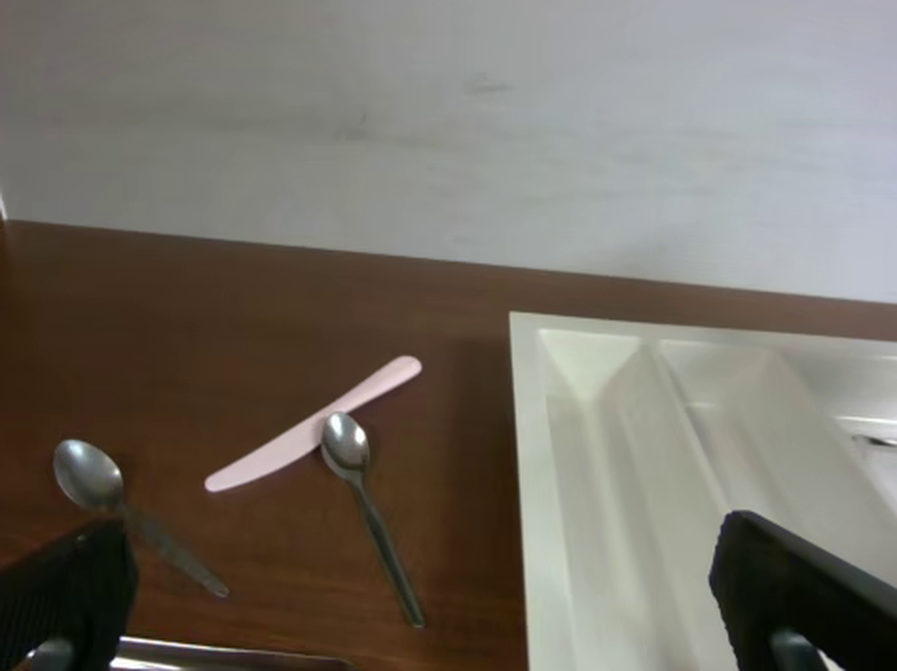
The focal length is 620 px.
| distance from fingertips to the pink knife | 28.7 cm |
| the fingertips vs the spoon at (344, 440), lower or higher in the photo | Lower |
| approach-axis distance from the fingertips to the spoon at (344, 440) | 21.6 cm |
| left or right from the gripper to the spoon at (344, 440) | Left |
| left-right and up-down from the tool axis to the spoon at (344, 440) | Left 4.8 cm and down 13.7 cm |
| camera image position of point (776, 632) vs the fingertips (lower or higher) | Lower |
